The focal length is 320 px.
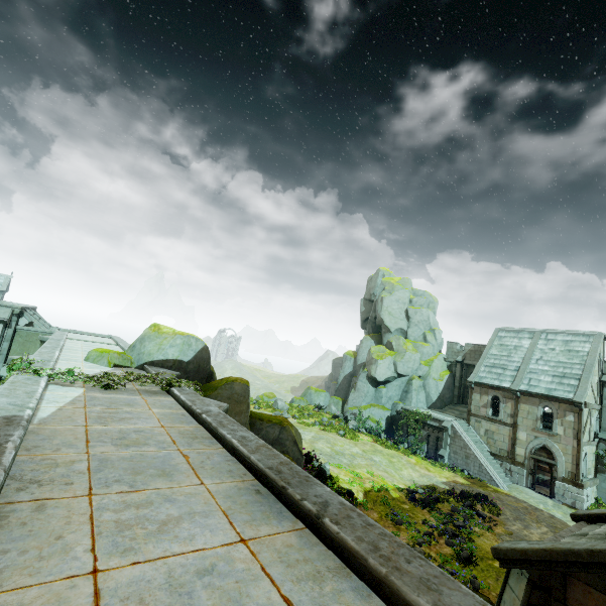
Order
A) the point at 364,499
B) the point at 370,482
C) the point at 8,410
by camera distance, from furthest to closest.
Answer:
the point at 370,482, the point at 364,499, the point at 8,410

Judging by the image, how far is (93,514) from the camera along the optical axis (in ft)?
11.0

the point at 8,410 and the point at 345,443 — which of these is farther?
the point at 345,443

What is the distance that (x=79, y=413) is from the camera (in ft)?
21.2

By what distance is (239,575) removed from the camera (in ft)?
9.34

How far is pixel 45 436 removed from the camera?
5.12 meters

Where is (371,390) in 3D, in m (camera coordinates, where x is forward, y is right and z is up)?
(36.36, 7.78, -10.02)

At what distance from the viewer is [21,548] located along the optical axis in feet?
9.04

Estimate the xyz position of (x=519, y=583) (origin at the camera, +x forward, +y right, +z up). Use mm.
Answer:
(5436, 3686, -4775)

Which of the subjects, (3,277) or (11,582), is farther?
(3,277)

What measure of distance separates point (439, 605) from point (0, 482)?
417 centimetres

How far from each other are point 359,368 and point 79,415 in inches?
1504

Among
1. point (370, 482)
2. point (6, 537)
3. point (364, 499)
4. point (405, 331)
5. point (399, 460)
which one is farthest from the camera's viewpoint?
point (405, 331)

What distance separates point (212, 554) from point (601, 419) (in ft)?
114

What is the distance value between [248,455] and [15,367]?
7.06m

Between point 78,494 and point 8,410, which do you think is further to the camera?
point 8,410

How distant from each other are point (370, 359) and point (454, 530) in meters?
21.3

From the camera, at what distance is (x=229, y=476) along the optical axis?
4.79m

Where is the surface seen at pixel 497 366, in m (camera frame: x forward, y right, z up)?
(30.13, 18.41, -6.09)

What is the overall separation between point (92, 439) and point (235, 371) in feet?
244

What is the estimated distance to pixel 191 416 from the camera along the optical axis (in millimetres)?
7622

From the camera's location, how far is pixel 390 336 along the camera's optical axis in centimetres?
4018

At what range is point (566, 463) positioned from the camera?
23.8 m
